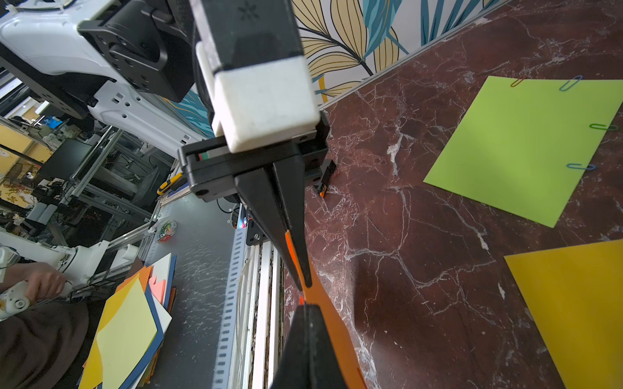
If I'm looking through this camera, how far away is the lime green document located at (525, 144)? I need it in inches. Digits only. 11.8
Q: distance between the spot at pixel (90, 87) and the lime green document located at (525, 144)? I need it in inches. Digits only. 24.5
From this vantage point, how far off is the spot at pixel (90, 87)? I need it in inches. Digits only. 12.6
What is the distance between the camera and the spot at pixel (445, 54)? I need it in inches. Digits only. 18.0
am i right that the spot at pixel (180, 205) is further from camera than the spot at pixel (400, 103)
(Y/N) Y.
Say whether the spot at pixel (146, 137) is located less than 7 inches from the camera that shot this. (Y/N) N.
Under 8 inches from the camera, the spot at pixel (418, 68)? (Y/N) N.
What's the camera depth reading for the spot at pixel (323, 218)? I need it in inches. Digits only. 16.5
